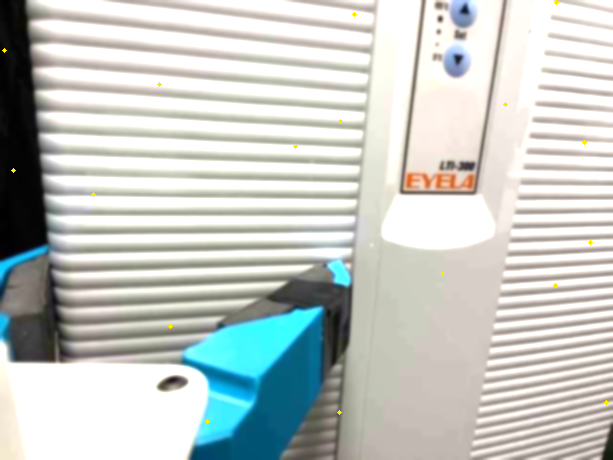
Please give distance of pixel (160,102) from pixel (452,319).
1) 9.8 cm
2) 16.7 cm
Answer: 2
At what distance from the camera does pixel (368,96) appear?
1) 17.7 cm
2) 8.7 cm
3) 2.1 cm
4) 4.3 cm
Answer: 1
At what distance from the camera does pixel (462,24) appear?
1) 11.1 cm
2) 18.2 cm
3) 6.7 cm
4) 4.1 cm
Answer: 2
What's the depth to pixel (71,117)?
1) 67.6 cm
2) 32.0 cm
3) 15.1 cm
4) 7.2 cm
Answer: 3
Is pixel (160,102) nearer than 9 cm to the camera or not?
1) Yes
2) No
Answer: 2
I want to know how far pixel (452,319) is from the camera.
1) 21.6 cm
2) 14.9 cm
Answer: 1
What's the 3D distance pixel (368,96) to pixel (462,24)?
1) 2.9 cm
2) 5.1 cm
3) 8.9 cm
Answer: 2
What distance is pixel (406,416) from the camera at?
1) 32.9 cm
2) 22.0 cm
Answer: 2
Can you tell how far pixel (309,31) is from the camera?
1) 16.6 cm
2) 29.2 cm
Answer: 1
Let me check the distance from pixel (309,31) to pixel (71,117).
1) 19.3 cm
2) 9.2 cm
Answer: 2
